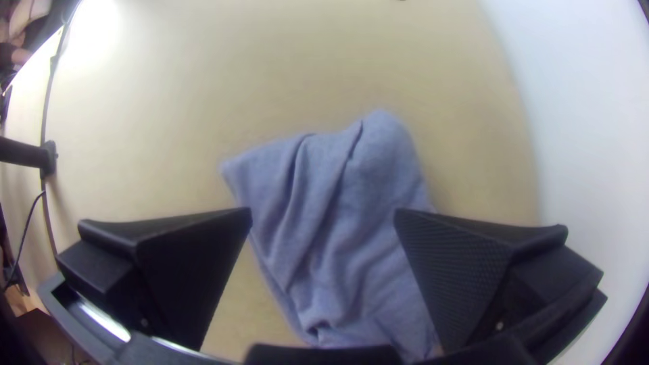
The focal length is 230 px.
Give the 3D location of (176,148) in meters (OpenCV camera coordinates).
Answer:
(-0.135, -0.006, 0.180)

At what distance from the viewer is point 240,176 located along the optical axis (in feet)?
0.57

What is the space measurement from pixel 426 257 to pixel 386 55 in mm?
222

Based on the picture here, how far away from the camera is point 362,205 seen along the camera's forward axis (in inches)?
5.78

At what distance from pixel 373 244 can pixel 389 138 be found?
3.00 inches

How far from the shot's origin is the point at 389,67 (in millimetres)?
236

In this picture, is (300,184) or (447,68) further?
(447,68)

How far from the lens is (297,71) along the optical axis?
0.699ft

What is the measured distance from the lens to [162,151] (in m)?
0.18

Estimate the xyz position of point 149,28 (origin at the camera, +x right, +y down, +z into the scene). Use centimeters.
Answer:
(-20.7, -15.0, 18.3)

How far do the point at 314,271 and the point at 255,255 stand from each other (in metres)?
0.07

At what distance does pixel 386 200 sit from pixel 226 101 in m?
0.16

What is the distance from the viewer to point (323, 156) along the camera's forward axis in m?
0.15

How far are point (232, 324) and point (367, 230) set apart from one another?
6.55 inches

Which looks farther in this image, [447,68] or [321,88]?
[447,68]

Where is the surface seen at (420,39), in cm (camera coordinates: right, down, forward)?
(12.1, -14.8, 25.3)

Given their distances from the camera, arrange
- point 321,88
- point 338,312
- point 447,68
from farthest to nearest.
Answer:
point 447,68, point 321,88, point 338,312

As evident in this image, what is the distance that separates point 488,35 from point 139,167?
1.755 ft

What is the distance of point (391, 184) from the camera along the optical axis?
0.508 feet

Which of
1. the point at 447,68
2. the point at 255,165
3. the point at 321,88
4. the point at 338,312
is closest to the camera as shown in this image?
the point at 338,312

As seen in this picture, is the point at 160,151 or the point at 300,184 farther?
the point at 160,151

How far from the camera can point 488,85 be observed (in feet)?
0.90

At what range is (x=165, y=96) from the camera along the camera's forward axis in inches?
7.19
